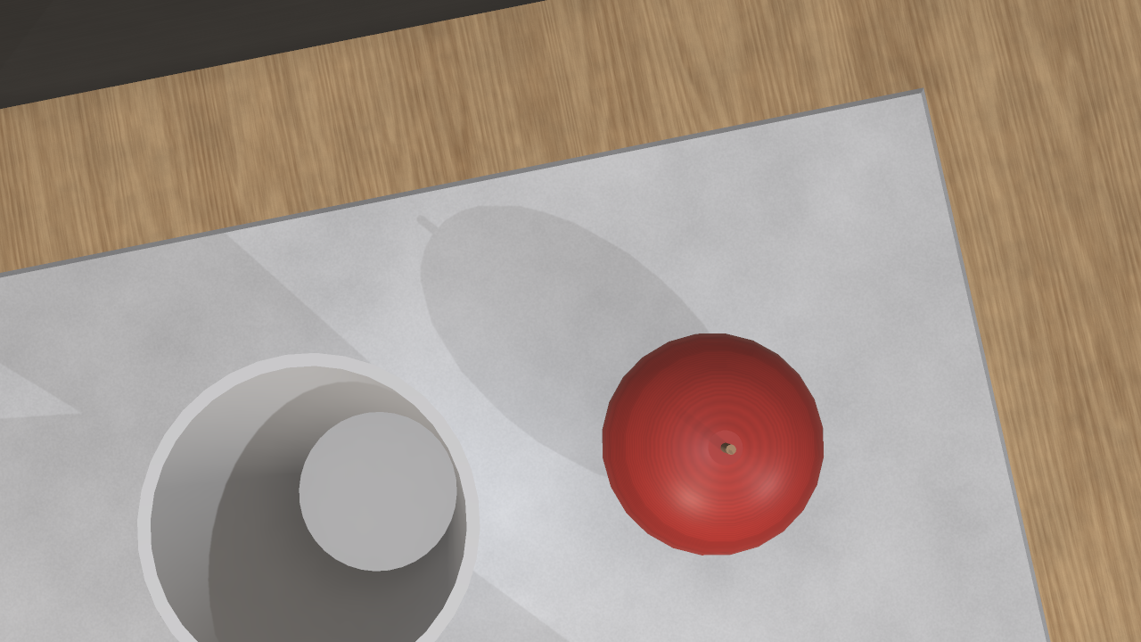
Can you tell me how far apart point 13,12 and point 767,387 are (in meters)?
0.916

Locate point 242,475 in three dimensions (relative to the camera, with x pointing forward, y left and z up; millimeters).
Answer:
(291, 88, -41)

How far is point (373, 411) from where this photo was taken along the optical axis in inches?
13.12

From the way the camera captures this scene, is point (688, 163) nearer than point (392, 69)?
Yes

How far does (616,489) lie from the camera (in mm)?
301

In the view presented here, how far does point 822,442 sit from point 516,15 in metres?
0.975

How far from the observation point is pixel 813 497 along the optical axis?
33.7 cm

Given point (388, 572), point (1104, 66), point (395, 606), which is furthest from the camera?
point (1104, 66)

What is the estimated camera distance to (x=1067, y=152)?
46.40 inches

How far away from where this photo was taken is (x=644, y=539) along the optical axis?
0.336m

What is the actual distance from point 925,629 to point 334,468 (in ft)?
0.617

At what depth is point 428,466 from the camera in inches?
13.15

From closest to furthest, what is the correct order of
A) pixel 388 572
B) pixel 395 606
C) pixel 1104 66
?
1. pixel 395 606
2. pixel 388 572
3. pixel 1104 66

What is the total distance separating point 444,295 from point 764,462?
0.383ft

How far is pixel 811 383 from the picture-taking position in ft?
1.113

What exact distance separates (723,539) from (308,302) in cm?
14.8

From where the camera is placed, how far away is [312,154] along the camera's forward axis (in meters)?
1.182

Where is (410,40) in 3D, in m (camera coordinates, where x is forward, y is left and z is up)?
(1.190, 0.175, 0.307)

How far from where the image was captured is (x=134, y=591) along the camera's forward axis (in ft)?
1.101

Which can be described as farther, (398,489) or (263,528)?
(398,489)

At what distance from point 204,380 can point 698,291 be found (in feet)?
0.515

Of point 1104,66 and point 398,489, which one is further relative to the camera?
point 1104,66

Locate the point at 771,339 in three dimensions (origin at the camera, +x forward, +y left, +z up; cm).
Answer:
(34.0, -6.3, -0.6)
